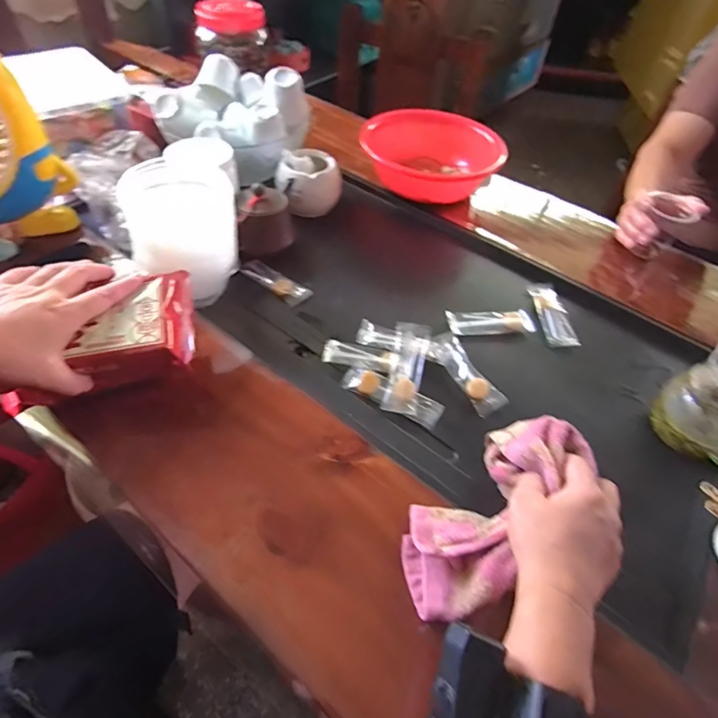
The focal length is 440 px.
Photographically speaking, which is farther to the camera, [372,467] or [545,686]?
[372,467]

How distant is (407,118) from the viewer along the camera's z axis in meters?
0.751

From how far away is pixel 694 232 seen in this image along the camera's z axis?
103.0 cm

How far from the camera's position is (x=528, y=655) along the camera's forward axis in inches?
10.97

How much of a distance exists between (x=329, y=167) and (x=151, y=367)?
1.340 ft

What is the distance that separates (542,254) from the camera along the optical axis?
2.391ft

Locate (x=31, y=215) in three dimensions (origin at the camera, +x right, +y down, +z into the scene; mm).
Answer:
(-455, -199, 614)

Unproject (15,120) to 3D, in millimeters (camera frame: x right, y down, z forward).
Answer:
(-411, -285, 530)

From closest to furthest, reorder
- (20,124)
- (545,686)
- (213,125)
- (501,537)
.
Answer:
1. (545,686)
2. (501,537)
3. (20,124)
4. (213,125)

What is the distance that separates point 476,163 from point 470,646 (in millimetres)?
700

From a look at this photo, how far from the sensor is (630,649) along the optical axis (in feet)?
1.148

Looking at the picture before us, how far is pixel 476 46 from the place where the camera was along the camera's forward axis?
4.264 feet

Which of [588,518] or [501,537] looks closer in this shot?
[588,518]

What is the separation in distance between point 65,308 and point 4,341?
57 mm

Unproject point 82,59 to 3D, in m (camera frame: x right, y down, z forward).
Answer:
(-0.460, -0.499, 0.737)

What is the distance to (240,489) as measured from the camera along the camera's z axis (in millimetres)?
400

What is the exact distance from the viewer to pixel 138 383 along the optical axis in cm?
46.4

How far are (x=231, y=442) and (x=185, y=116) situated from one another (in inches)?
20.09

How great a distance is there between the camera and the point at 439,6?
1215 mm

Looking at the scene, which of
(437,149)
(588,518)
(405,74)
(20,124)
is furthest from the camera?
(405,74)

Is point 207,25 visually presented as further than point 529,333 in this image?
Yes

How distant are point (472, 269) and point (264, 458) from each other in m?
0.447

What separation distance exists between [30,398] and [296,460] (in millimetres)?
257
